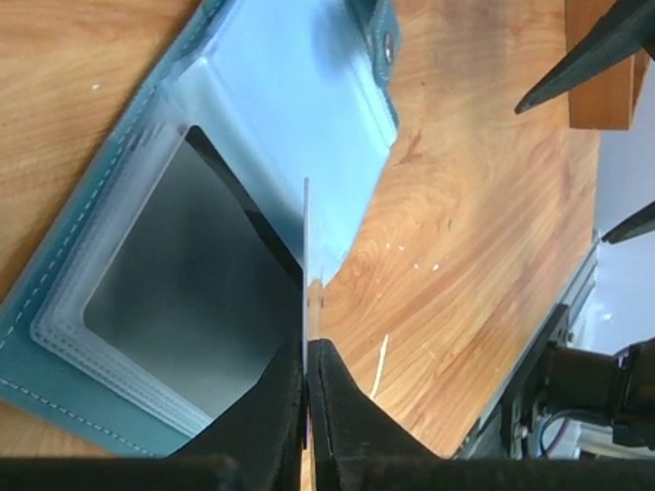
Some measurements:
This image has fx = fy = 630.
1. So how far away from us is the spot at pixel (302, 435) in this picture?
~9.5 centimeters
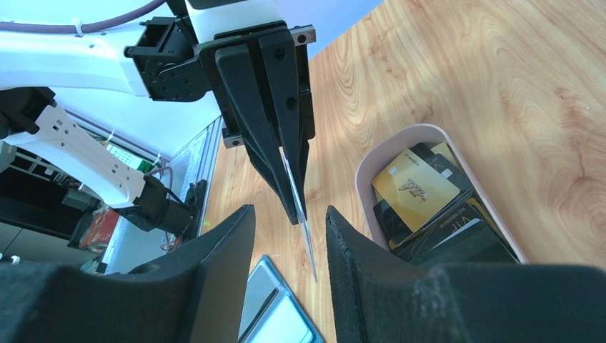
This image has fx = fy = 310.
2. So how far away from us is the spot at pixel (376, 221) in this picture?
~30.9 centimeters
